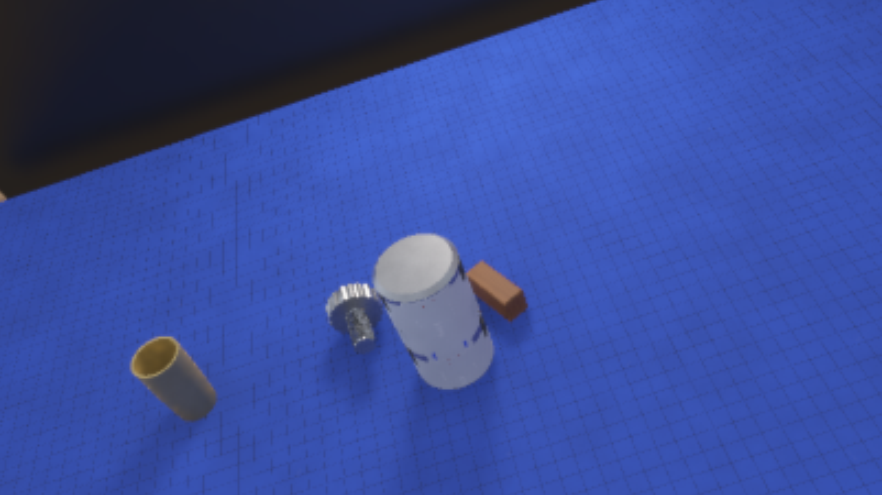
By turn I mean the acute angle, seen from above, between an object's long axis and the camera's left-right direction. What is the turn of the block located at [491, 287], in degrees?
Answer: ~52°
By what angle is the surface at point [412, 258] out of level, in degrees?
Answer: ~0°
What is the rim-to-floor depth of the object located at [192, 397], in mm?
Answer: ~68 millimeters
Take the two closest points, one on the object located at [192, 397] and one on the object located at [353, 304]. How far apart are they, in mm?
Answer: ~116 millimeters
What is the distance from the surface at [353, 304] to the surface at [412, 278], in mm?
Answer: ~132 millimeters
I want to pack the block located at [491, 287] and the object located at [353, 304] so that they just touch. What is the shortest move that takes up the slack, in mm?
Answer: ~76 millimeters
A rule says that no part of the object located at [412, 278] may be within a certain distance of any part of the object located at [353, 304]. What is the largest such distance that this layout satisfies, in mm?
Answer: ~32 millimeters
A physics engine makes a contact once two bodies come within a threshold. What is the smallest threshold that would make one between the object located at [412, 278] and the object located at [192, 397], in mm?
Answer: ~181 millimeters
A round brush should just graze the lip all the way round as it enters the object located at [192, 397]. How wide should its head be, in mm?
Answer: ~37 millimeters
